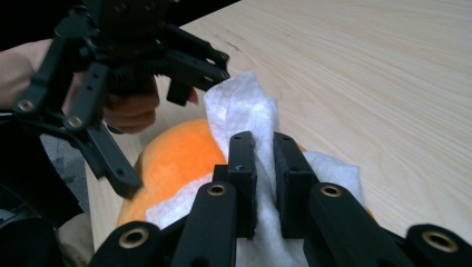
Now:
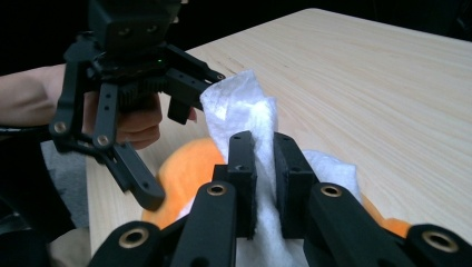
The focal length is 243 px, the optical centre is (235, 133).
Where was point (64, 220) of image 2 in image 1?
[71, 207]
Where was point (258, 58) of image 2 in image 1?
[258, 28]
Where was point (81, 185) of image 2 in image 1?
hidden
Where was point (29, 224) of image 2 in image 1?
[37, 212]
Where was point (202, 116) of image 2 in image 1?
[201, 93]
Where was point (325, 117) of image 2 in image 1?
[333, 86]
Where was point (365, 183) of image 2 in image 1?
[379, 154]
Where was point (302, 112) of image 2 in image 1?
[307, 83]
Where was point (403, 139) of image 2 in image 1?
[420, 105]
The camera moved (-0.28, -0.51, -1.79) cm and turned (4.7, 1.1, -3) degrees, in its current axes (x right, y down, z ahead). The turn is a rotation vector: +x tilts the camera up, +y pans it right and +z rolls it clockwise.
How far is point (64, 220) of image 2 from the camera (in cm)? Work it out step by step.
Same point in image 1: (71, 207)
Lens distortion: small
Corrected for the turn = (71, 207) rotated by (-4.7, -1.1, 3) degrees = (55, 221)
Shift in x = 55 - 64 = -9 px, too small to triangulate
Depth: about 45.5 cm
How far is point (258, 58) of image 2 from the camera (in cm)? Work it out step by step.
Same point in image 1: (258, 28)
Lens distortion: small
Corrected for the turn = (258, 28) rotated by (-4.7, -1.1, 3) degrees = (257, 52)
Shift in y = 52 - 58 = -6 px, too small to triangulate
Depth: about 47.2 cm
